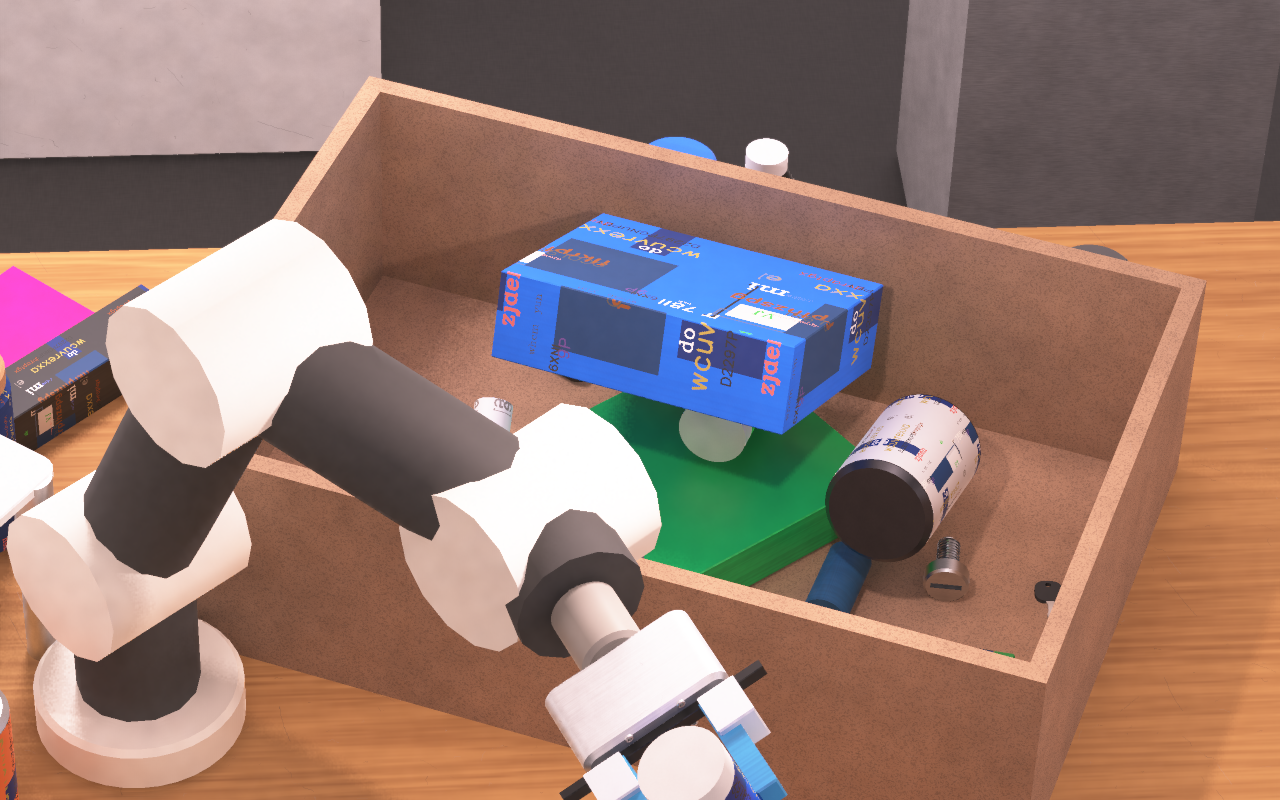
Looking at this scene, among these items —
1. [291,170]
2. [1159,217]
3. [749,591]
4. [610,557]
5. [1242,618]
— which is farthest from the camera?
[291,170]

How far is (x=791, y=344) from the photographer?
265.8cm

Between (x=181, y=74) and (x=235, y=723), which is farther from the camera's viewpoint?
(x=181, y=74)

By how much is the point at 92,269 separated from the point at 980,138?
1190 mm

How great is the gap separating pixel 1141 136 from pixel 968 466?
4.158 ft

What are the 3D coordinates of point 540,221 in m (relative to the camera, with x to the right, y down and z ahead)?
(-0.070, -0.125, 2.935)

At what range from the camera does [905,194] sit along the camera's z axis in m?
4.301

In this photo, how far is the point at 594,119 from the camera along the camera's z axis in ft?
14.399

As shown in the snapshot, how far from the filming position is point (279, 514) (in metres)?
2.636

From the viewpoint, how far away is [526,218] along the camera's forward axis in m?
2.937

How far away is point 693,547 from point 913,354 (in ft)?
0.793

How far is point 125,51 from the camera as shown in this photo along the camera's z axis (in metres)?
4.226

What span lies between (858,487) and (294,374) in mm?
505

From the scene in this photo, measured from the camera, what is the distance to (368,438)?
7.708 ft

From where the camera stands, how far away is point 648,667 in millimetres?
2301

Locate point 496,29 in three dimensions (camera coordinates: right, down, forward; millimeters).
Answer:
(-154, -398, 4500)
